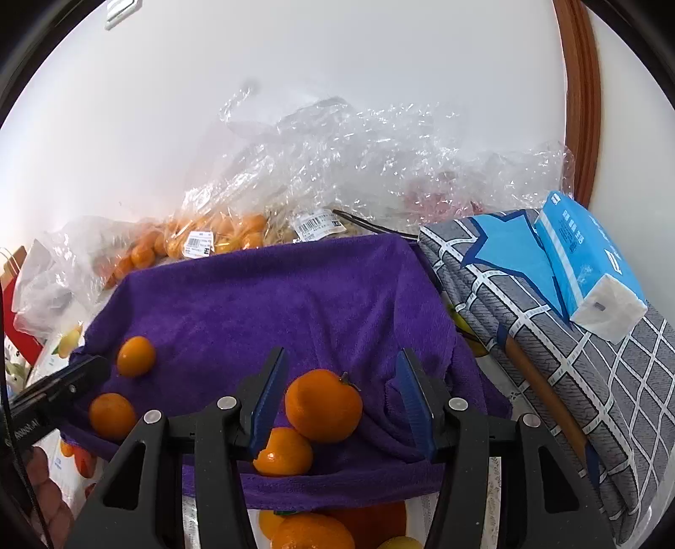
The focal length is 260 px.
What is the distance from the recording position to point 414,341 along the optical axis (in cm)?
16.1

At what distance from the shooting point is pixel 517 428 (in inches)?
2.40

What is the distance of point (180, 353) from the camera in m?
0.19

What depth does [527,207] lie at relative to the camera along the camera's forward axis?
0.29m

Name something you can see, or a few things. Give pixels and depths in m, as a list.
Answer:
- crumpled plastic bags (359, 148): 0.307 m
- oranges (324, 406): 0.119 m

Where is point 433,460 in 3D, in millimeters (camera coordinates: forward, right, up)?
(61, 27, -51)

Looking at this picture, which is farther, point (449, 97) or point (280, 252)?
point (449, 97)

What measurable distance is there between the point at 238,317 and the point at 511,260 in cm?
25.0

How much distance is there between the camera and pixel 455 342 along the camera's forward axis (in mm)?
143

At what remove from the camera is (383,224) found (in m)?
0.27

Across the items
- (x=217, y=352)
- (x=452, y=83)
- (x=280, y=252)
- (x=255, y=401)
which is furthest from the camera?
(x=452, y=83)

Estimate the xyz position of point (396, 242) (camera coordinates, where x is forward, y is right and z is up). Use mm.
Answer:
(237, 50, 42)

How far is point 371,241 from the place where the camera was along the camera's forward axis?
0.802 feet

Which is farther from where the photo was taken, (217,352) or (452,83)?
(452,83)

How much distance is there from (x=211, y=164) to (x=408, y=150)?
11.39 inches

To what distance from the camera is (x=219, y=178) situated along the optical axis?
13.00 inches

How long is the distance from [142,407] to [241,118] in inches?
14.65

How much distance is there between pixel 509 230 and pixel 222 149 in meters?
0.39
